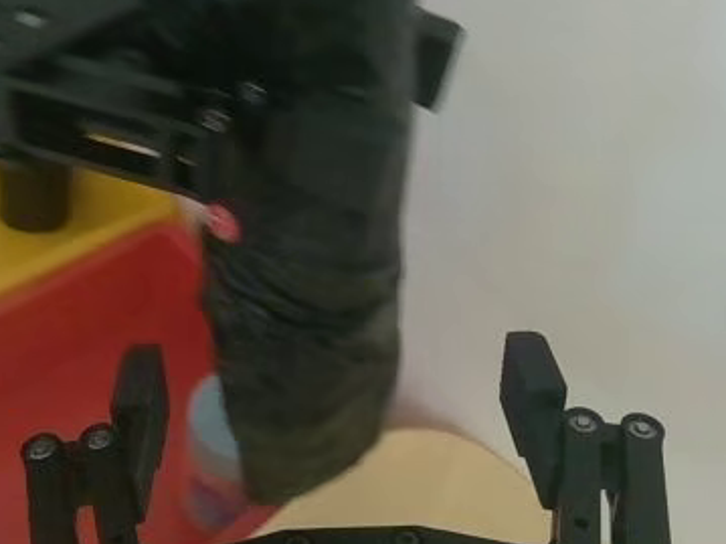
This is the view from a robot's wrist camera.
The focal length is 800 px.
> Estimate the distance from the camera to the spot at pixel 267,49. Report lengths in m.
Around 0.126 m
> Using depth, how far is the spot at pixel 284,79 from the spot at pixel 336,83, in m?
Around 0.009 m
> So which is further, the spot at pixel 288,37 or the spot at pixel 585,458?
The spot at pixel 585,458
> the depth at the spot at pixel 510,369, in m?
Around 0.175 m
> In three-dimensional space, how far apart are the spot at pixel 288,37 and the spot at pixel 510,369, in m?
Around 0.088 m
